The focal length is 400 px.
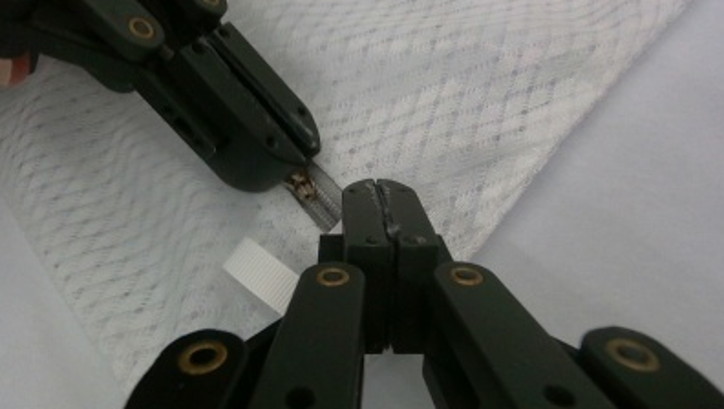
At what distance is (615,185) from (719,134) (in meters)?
0.033

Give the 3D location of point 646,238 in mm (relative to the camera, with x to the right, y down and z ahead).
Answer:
(73, 9, 104)

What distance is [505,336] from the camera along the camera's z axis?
0.180ft

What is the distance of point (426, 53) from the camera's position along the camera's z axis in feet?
0.446

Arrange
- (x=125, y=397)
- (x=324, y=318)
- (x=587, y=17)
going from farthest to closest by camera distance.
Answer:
(x=587, y=17) → (x=125, y=397) → (x=324, y=318)

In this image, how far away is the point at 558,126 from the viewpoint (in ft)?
0.388

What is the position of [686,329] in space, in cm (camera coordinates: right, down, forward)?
(7.6, 2.9, 9.4)

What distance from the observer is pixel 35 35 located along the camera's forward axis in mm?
79

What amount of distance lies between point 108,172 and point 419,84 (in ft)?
0.369

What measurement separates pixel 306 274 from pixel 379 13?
0.114 m

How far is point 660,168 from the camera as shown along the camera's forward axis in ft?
0.362

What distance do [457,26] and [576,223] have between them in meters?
0.079

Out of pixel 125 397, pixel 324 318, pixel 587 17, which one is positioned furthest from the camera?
pixel 587 17

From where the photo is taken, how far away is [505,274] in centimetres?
10.5

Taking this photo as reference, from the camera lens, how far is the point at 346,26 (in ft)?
0.479

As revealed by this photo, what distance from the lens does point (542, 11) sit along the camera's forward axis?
0.137 m

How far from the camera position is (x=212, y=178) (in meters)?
0.128

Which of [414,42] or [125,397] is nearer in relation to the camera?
[125,397]

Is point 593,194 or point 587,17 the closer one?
point 593,194

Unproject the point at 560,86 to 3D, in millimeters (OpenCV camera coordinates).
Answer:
(61, -37, 124)

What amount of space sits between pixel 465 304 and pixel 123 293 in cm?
10.8

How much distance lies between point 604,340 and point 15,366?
6.07 inches
